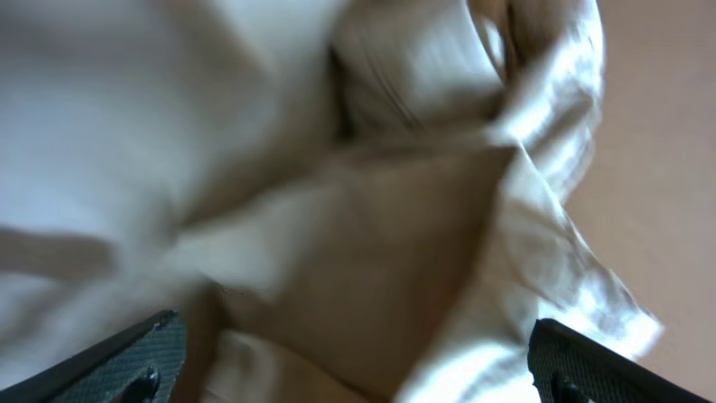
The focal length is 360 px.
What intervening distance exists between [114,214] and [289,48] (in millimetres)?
85

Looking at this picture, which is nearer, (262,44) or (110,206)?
(110,206)

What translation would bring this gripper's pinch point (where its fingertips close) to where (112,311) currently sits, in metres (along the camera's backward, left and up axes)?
(-0.020, 0.078, -0.001)

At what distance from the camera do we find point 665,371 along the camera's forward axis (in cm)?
30.2

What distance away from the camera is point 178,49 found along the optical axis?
0.329ft

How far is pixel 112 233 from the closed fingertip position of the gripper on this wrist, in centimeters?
7.5

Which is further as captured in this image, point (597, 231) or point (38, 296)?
point (597, 231)

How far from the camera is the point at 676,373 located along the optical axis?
297 millimetres

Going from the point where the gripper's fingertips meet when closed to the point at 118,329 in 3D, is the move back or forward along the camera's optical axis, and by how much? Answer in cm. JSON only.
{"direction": "forward", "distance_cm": 2.4}

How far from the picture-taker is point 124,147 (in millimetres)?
97

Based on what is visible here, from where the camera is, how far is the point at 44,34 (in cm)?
7.3

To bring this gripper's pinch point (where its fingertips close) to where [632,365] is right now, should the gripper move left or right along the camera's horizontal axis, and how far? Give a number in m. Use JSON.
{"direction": "right", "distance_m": 0.052}

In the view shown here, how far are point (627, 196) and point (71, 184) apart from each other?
12.21 inches

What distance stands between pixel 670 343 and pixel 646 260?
8.0cm

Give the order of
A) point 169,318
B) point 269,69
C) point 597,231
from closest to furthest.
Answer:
point 169,318 < point 269,69 < point 597,231

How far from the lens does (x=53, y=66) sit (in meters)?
0.08

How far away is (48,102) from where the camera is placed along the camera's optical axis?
78 millimetres

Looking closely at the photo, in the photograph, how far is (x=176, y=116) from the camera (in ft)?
0.35

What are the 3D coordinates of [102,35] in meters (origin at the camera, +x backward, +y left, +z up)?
(-0.082, 0.059, 0.038)

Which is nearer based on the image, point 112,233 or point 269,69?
point 112,233

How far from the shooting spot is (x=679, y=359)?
0.30 m

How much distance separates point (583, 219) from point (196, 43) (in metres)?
0.28

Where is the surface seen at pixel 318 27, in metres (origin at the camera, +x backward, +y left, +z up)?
(-0.152, 0.017, 0.074)

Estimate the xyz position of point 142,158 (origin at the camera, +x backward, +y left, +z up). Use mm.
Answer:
(-104, 62, 13)

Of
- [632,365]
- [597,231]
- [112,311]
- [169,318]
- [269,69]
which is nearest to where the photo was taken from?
[632,365]

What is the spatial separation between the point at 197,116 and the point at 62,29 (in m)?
0.04

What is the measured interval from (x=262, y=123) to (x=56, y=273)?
82mm
